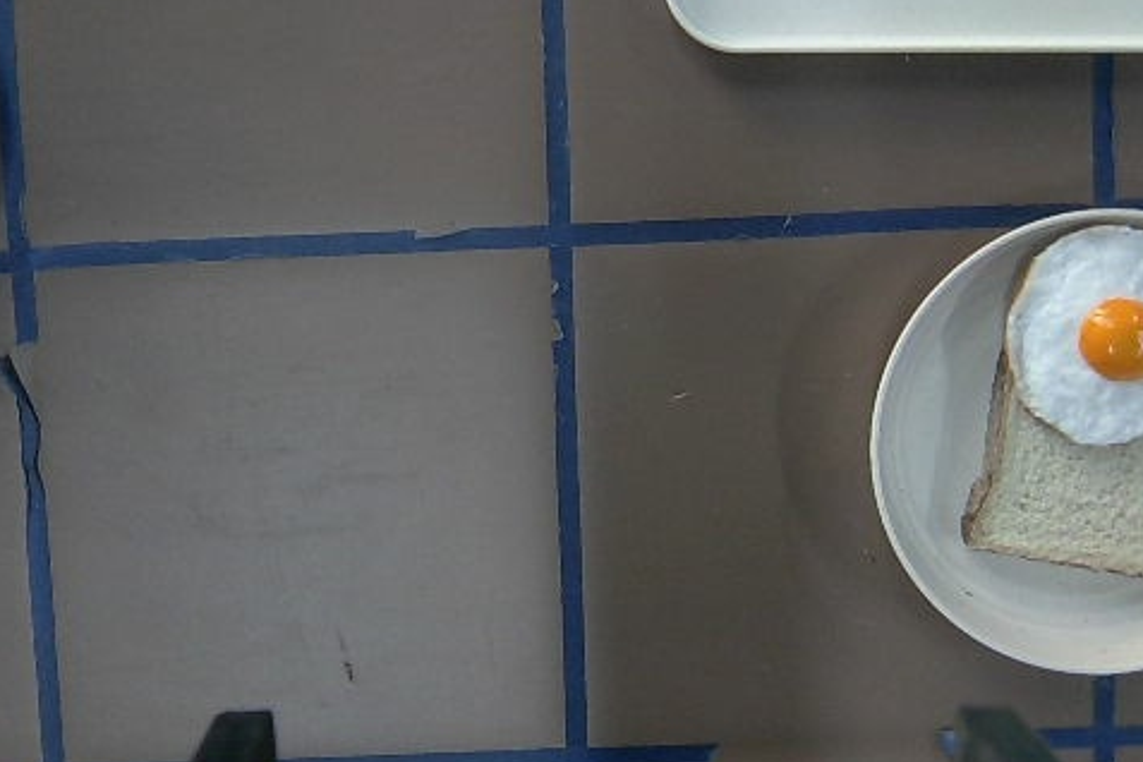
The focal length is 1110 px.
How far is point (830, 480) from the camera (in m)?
0.496
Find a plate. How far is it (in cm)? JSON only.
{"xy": [1053, 617], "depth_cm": 49.1}
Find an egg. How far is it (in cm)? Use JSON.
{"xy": [1117, 322], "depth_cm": 45.8}
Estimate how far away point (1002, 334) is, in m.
0.484
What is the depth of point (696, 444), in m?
0.496
